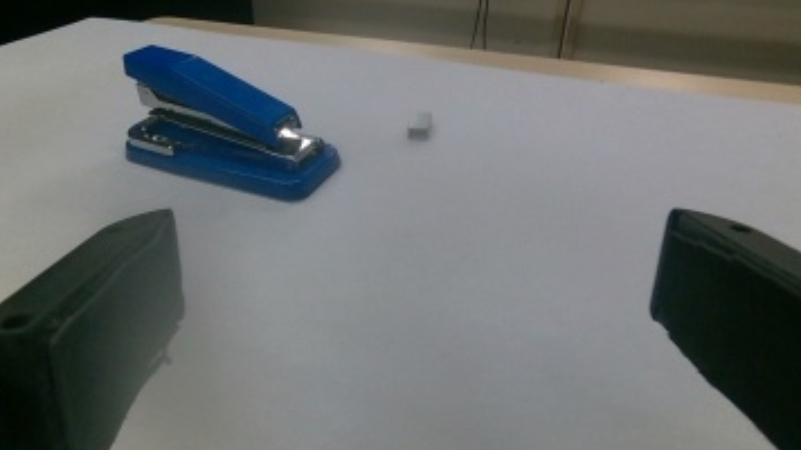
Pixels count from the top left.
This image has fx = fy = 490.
Can you confirm whether the blue stapler is narrower than 3 in?
=> yes
Which side of the blue stapler is the small staple block @ [419, 129] on in the image, left or right?
=> right
